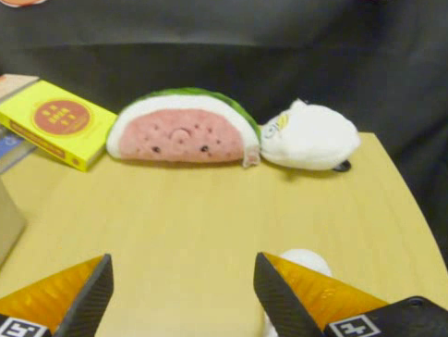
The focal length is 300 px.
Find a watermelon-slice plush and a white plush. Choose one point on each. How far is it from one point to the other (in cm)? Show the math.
Watermelon-slice plush: pixel (186, 124), depth: about 51.7 cm
White plush: pixel (309, 135), depth: about 48.8 cm
Gap across the image: about 21.6 cm
Depth gap = 51.7 - 48.8 = 2.9 cm
Straight-line distance = sqrt(gap across the image^2 + depth gap^2) = sqrt(21.6^2 + 2.9^2) = 21.8 cm
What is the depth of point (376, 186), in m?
0.48
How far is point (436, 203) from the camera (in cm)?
72.4
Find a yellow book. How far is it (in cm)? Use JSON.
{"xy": [46, 115], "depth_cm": 59.4}
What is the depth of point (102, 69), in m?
0.78
